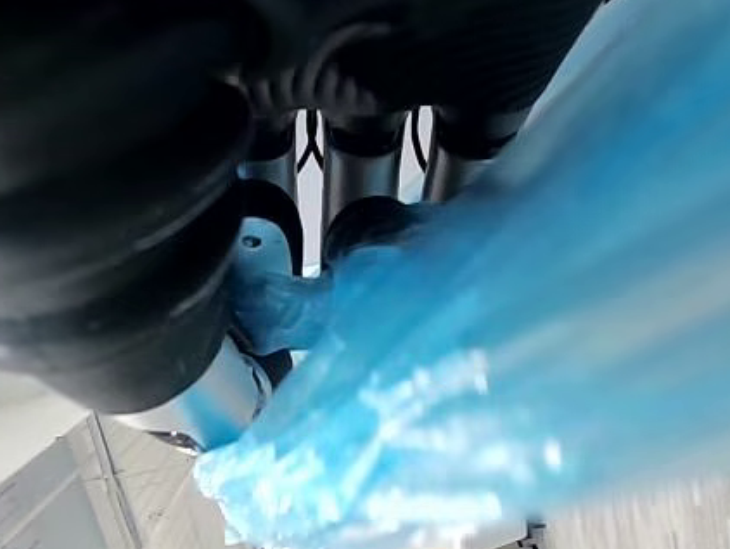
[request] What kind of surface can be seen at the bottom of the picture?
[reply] A pale greyish floor
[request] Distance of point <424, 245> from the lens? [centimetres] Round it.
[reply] 8 cm
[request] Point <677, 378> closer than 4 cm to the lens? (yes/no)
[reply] no
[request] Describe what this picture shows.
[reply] A close-up, blurry view of black and silver gripper parts next to shiny blue plastic, with a pale floor below.
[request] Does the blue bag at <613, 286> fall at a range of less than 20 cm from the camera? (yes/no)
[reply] yes
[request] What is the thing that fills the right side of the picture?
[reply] It is a shiny, see-through blue plastic bag or sheet, blurred by movement.
